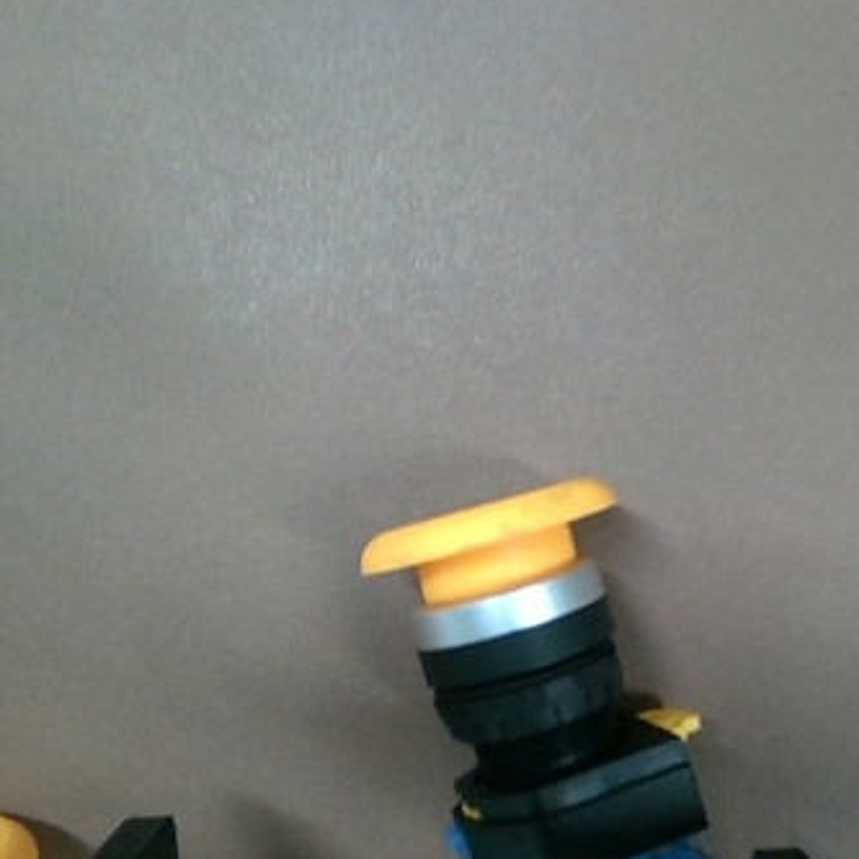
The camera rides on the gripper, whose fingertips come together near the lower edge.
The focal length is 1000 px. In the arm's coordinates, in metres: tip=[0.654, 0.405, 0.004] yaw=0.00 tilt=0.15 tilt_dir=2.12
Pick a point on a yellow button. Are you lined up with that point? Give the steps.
Yellow button: at (524, 684)
Where the gripper would land: (477, 847)
Gap right in the picture ≈ 0.010 m
Gap up in the picture ≈ 0.031 m
Picture right, in the arm's axes = (cos(yaw), sin(yaw)) = (cos(0.00), sin(0.00)) = (1.000, 0.000)
Picture up, in the arm's axes = (-sin(yaw), cos(yaw)) = (0.000, 1.000)
Move = gap right · picture right + gap up · picture up = 0.010 · (1.000, 0.000) + 0.031 · (0.000, 1.000) = (0.010, 0.031) m
New position = tip + move = (0.654, 0.405) + (0.010, 0.031) = (0.664, 0.436) m
Length of the move = √(0.010² + 0.031²) = 0.033 m
Lined up (within 0.02 m)? 0.033 ≥ 0.02, so no
